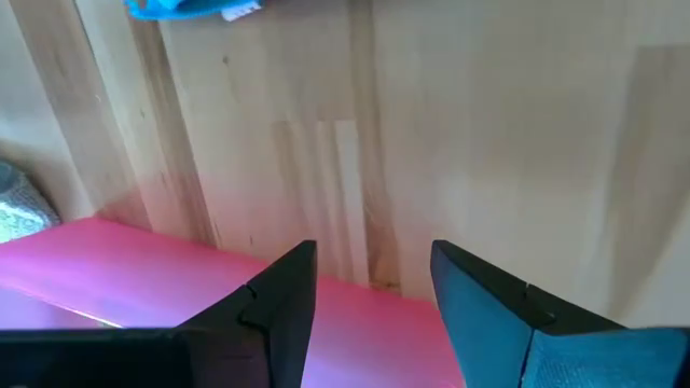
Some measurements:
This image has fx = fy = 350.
Range to point (642, 196), in cm? I'd estimate 12.2 cm.
Please verify whether the lens is less than 30 cm from point (273, 179). True or false? true
How far off is point (487, 330) from whoever took this picture, in cm? Looks like 7.3 cm.
Is point (358, 358) at a shallower depth than point (452, 245)? True or false? false
Which is the more faraway one, point (275, 53) or point (285, 282)? My answer is point (275, 53).
